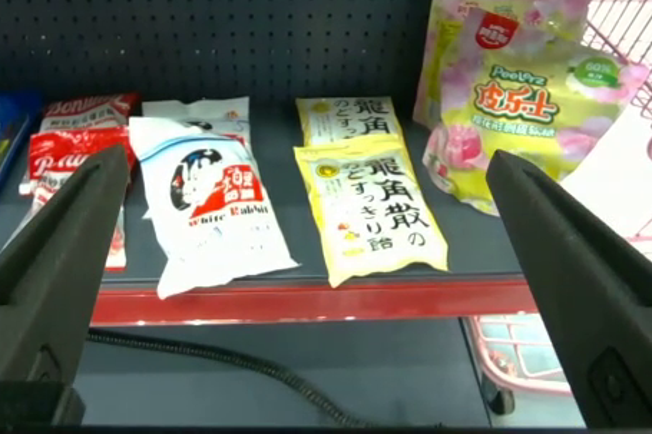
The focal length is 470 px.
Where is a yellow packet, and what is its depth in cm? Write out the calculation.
Location: (370, 211)
Edge pixels: (318, 223), (421, 195)
Apparent size = sqrt((421 - 318)**2 + (223 - 195)**2) = 107 px
Physical size ~ 11.6 cm
Depth = focal length * physical size / apparent size = 470 * 11.6 / 107 = 51.0 cm
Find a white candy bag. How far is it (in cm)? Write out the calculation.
Location: (214, 219)
Edge pixels: (150, 207), (260, 182)
Apparent size = sqrt((260 - 150)**2 + (207 - 182)**2) = 113 px
Physical size ~ 11.2 cm
Depth = focal length * physical size / apparent size = 470 * 11.2 / 113 = 46.6 cm
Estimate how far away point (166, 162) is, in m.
0.470
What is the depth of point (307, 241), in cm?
47.2
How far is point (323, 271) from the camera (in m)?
0.449
